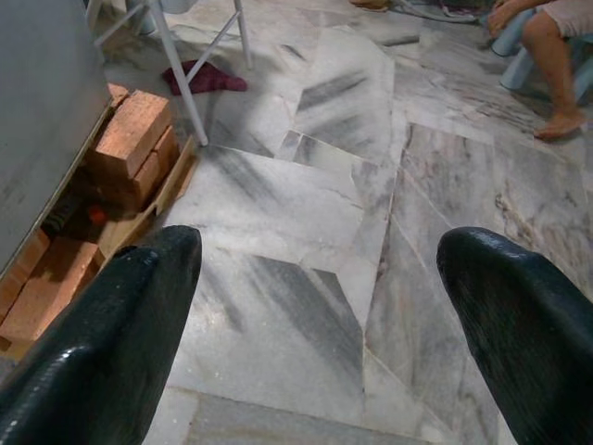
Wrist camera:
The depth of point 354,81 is 1.35 m.
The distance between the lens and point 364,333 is 0.85 m.
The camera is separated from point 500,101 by 1.42 m.
